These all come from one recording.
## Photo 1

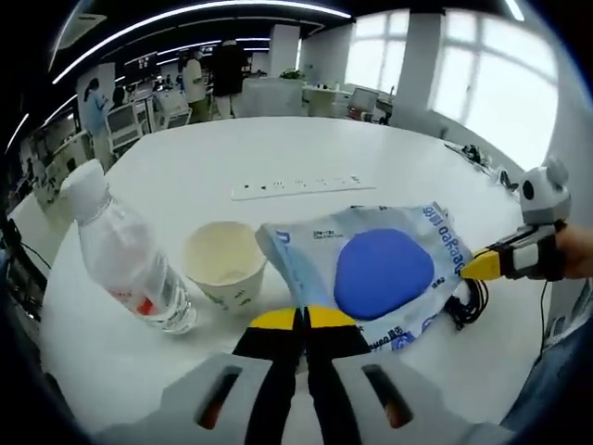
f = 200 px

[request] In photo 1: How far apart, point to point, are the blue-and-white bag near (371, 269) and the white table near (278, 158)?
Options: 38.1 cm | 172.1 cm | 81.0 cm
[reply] 38.1 cm
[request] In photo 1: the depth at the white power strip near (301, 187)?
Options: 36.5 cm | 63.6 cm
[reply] 36.5 cm
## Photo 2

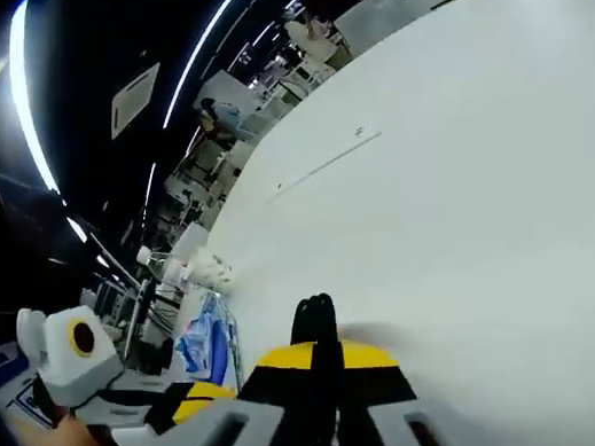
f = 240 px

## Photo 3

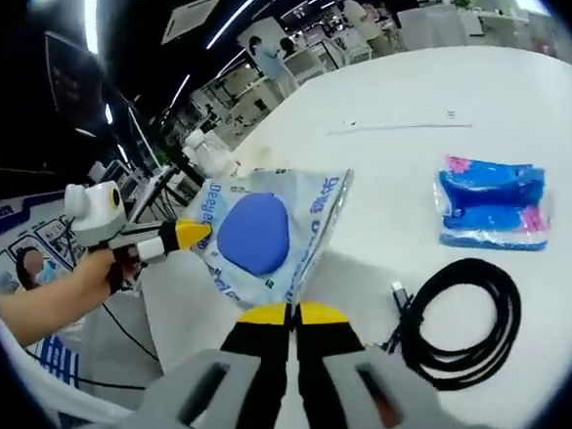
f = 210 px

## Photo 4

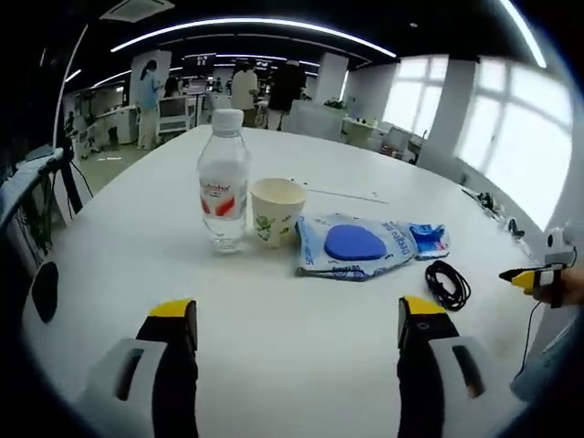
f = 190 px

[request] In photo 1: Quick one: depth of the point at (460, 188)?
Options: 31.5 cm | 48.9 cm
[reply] 48.9 cm
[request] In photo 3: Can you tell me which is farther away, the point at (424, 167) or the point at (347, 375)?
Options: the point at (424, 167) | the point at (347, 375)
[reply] the point at (424, 167)
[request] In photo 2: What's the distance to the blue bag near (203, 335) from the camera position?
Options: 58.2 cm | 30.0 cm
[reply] 30.0 cm
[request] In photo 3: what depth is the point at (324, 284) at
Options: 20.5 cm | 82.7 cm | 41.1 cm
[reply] 20.5 cm
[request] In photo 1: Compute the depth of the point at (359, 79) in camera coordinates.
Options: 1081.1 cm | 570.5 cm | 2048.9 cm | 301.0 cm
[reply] 301.0 cm
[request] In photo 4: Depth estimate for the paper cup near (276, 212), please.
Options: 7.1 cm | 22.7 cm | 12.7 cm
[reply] 22.7 cm
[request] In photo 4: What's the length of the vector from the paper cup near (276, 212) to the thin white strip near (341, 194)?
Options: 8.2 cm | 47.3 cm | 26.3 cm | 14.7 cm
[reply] 26.3 cm
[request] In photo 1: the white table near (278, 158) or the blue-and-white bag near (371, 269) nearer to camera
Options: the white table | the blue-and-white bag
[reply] the blue-and-white bag
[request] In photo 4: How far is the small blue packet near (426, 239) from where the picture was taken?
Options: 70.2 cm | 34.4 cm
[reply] 34.4 cm
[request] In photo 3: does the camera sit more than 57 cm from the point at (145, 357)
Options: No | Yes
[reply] No
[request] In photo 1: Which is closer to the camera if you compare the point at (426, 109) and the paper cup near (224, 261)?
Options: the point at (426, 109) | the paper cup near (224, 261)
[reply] the paper cup near (224, 261)
